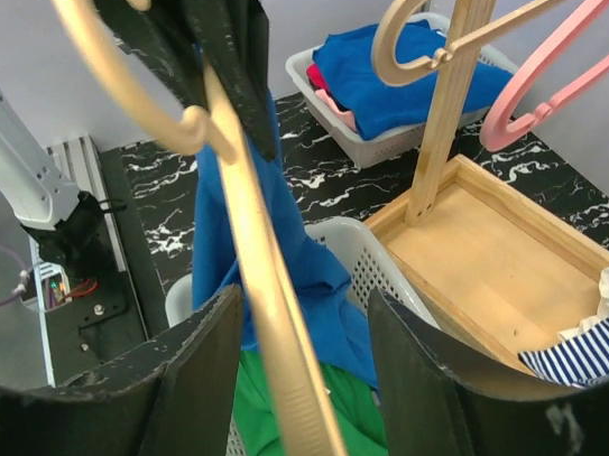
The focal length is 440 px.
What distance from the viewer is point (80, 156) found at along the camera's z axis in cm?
81.0

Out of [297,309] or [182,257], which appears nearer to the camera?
[297,309]

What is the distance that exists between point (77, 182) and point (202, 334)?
77.4cm

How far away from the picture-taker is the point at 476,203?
0.704 meters

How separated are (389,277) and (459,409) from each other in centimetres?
46.8

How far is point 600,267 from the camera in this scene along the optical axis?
1.945ft

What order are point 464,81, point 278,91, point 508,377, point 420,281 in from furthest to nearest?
point 278,91 > point 420,281 > point 464,81 > point 508,377

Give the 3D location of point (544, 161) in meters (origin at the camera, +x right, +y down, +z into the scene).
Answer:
(0.420, -0.116, 0.764)

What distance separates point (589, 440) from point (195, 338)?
0.077 metres

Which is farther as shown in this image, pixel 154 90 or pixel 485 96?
pixel 154 90

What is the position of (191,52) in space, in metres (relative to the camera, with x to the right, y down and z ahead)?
(-0.052, -0.081, 0.202)

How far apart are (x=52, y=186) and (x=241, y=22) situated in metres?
0.406

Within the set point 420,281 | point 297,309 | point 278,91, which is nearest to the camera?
point 297,309

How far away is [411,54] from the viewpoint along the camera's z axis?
77.2cm

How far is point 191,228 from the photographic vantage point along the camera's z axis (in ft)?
2.303

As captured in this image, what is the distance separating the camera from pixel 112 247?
66.8cm

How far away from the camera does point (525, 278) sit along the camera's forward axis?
619mm

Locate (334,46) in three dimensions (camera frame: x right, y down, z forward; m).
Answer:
(0.054, -0.322, 0.785)

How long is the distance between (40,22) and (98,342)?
0.494m

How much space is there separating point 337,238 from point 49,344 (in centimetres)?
41.1

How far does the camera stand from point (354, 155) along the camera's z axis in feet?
2.414

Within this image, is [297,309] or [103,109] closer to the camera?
[297,309]

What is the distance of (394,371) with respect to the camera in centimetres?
10.2
